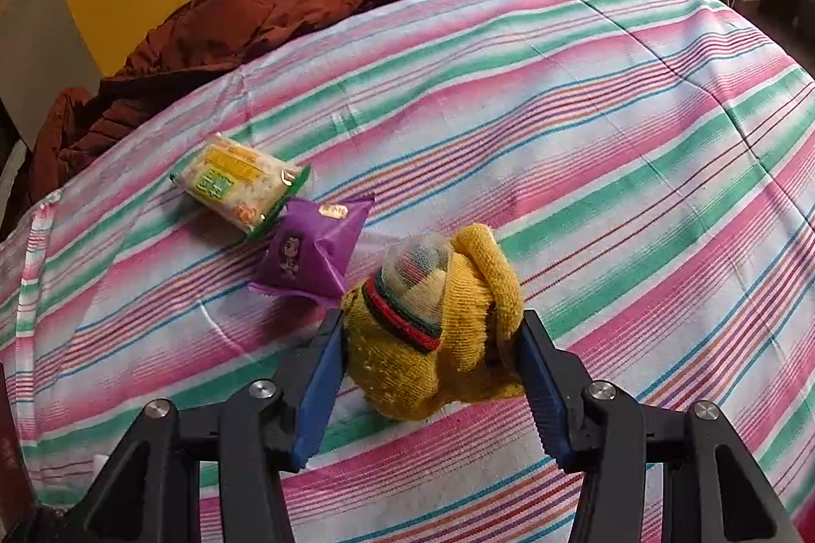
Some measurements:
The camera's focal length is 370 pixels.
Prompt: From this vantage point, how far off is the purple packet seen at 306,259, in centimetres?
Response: 16.7 cm

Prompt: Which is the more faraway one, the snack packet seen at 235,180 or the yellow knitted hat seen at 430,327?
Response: the snack packet

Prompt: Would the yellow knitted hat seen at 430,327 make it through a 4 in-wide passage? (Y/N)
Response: Y

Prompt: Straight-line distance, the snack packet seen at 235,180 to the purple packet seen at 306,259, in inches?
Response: 3.5 in

